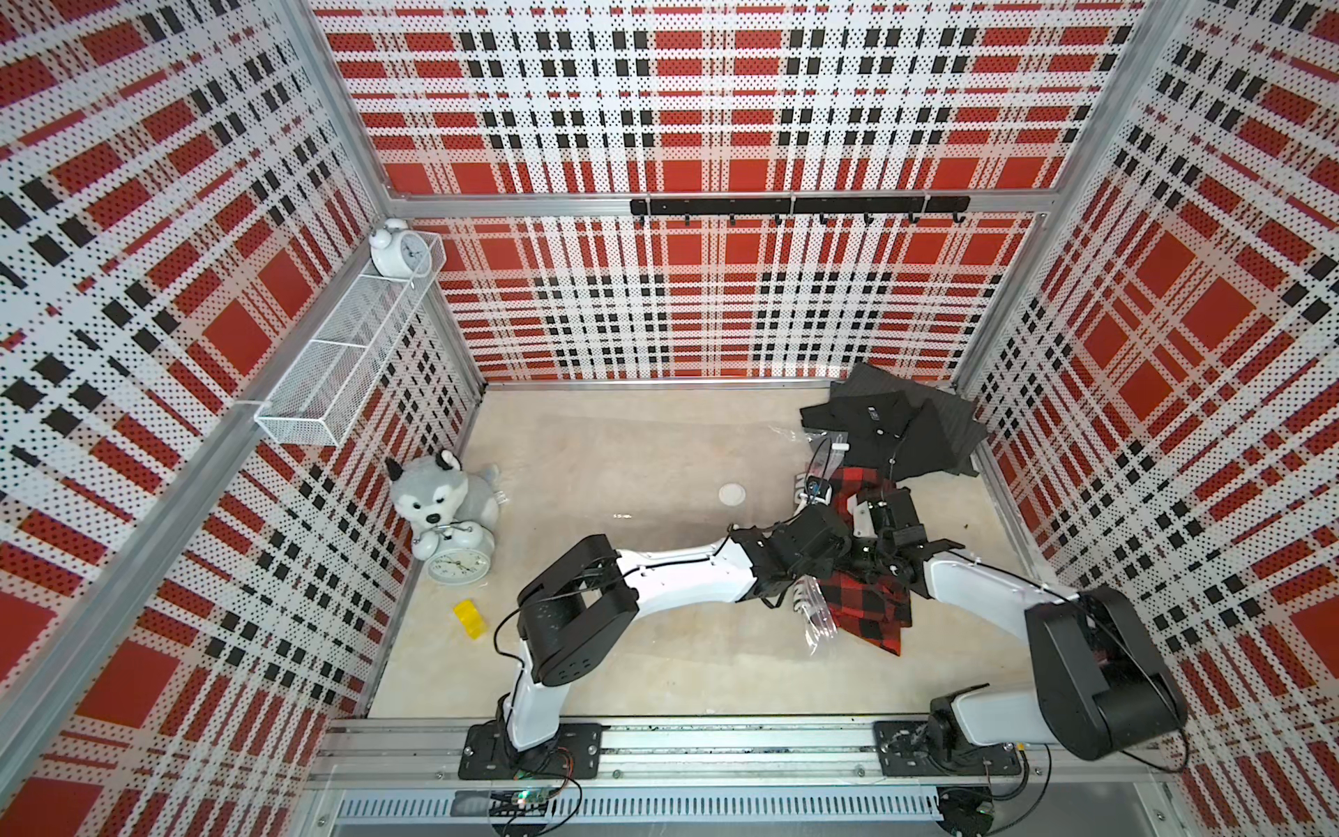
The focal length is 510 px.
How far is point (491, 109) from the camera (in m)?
0.810
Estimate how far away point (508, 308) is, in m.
1.119
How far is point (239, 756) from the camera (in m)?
0.626
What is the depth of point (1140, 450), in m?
0.773
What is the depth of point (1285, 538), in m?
0.585
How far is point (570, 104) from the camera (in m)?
0.809
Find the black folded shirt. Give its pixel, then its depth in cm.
(897, 426), 111.2 cm
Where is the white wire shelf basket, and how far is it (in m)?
(316, 401), 0.696 m
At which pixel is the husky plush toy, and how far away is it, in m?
(434, 491), 0.824 m
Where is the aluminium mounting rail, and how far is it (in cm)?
(352, 752), 78.8 cm
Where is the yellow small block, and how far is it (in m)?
(473, 622), 0.840 m
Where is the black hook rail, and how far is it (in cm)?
(912, 206), 89.9 cm
